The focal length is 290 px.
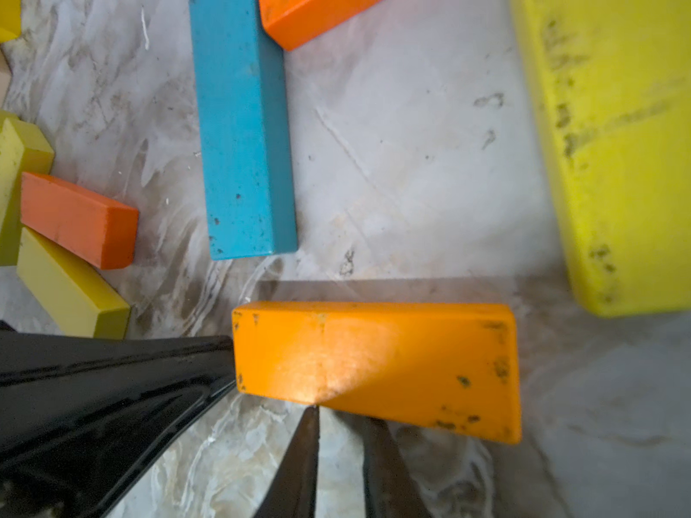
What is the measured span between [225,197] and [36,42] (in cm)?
20.2

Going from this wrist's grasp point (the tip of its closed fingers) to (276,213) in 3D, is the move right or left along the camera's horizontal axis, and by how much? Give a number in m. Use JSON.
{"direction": "left", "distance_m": 0.022}

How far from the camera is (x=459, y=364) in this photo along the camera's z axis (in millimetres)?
70

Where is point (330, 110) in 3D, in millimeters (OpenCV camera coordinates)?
(-5, -46, 97)

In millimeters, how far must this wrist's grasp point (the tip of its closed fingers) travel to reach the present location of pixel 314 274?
47

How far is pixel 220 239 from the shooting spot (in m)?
0.10

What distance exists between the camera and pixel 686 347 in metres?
0.07

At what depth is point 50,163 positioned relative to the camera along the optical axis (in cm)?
17.5

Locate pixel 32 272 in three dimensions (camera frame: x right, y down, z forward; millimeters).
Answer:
(-180, 7, 164)

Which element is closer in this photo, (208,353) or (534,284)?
(534,284)

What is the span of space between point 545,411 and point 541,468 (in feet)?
0.05

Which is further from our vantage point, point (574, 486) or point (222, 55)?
point (222, 55)

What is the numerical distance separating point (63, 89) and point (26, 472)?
188mm

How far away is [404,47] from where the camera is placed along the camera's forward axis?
0.09 m

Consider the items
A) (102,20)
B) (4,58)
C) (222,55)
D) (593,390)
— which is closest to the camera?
(593,390)

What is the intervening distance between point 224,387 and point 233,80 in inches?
4.02

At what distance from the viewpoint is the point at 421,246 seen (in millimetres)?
87

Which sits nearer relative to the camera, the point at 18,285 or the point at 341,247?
the point at 341,247

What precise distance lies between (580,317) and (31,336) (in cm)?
15.7

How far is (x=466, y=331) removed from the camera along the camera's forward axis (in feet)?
0.23

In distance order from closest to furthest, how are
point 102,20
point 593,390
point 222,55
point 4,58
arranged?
point 593,390, point 222,55, point 102,20, point 4,58

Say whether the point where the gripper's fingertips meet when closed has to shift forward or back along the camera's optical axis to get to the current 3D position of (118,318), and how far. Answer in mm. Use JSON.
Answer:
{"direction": "forward", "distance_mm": 50}

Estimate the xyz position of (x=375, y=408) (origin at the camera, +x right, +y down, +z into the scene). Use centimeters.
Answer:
(0.8, 3.8, 8.0)

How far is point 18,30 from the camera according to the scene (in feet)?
0.61

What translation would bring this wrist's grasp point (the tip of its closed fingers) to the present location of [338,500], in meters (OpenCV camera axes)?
(-0.002, 0.030, 0.008)

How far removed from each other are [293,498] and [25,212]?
0.705 feet

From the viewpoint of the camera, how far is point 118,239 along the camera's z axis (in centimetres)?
13.8
